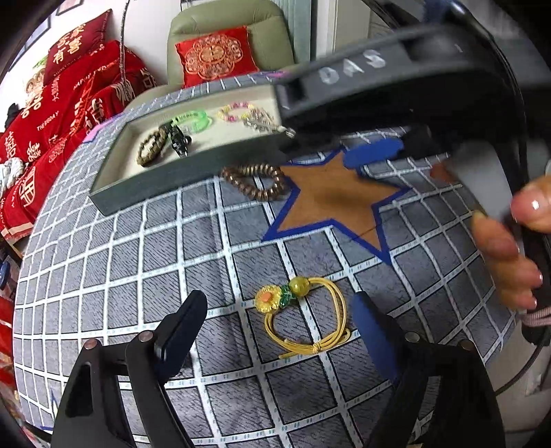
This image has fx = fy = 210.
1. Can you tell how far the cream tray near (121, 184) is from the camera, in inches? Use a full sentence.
The cream tray near (121, 184) is at a depth of 6.4 inches.
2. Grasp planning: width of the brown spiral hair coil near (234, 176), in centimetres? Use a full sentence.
The span of the brown spiral hair coil near (234, 176) from edge to edge is 4.5 centimetres.
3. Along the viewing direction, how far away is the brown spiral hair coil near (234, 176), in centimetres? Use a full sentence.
Along the camera's viewing axis, the brown spiral hair coil near (234, 176) is 18.3 centimetres out.
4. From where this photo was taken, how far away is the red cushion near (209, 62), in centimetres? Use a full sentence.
Measured from the camera, the red cushion near (209, 62) is 77.5 centimetres away.
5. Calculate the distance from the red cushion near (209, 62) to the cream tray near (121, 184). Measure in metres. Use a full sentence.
The vector from the red cushion near (209, 62) to the cream tray near (121, 184) has a length of 1.051 metres.
